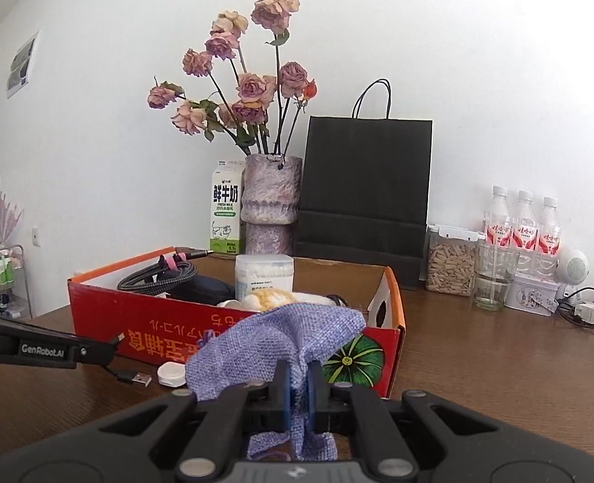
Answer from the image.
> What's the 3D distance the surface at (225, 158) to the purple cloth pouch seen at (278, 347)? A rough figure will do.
31 in
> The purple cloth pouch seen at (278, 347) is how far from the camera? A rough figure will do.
6 in
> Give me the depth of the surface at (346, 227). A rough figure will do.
26 in
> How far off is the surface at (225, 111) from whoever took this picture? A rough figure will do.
29 in
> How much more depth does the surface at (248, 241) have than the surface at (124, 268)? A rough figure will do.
15 in
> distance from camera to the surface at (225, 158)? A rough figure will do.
34 in
